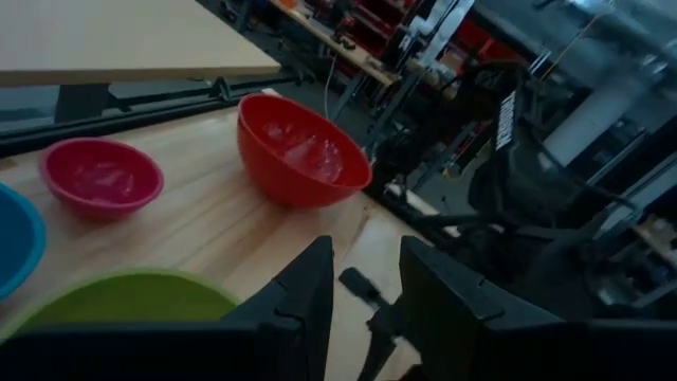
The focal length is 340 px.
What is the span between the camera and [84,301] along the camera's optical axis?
25.5cm

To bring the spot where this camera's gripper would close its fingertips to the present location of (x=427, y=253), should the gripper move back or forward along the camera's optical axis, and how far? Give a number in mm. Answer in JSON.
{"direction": "back", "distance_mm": 19}

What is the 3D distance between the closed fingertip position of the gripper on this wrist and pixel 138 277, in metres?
0.254

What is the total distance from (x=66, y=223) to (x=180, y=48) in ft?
1.763

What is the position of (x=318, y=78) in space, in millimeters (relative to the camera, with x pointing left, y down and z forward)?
(231, -1214, 3625)

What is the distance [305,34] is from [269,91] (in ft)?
9.186

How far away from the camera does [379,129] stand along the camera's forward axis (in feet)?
10.497

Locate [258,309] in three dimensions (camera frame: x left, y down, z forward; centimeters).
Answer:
(1.5, 2.1, 6.1)

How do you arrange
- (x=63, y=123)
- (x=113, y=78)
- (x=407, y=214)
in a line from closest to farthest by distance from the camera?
(x=63, y=123) < (x=113, y=78) < (x=407, y=214)

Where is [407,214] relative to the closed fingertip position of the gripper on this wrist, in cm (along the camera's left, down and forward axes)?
(-14.6, 2.9, 68.9)

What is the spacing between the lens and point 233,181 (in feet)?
1.883

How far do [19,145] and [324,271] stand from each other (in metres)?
0.488

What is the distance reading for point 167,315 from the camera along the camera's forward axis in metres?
0.311

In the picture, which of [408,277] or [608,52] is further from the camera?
[608,52]

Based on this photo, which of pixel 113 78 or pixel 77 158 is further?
pixel 113 78

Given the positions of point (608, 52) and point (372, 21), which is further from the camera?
point (608, 52)

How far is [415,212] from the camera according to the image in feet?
2.674

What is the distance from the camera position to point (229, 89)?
0.748 m

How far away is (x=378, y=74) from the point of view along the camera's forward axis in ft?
8.693

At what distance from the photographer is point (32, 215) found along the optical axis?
0.939 ft

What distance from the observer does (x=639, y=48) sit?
3.913 m

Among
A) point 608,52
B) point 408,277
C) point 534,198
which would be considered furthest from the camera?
point 608,52

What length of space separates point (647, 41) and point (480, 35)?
6.351ft

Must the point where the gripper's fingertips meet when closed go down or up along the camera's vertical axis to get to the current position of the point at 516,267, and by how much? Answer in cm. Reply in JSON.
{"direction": "down", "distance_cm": 3.8}

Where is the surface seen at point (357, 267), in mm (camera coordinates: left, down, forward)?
(-28, 126, 586)

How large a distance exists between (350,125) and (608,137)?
11.403ft

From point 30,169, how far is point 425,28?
2.553 meters
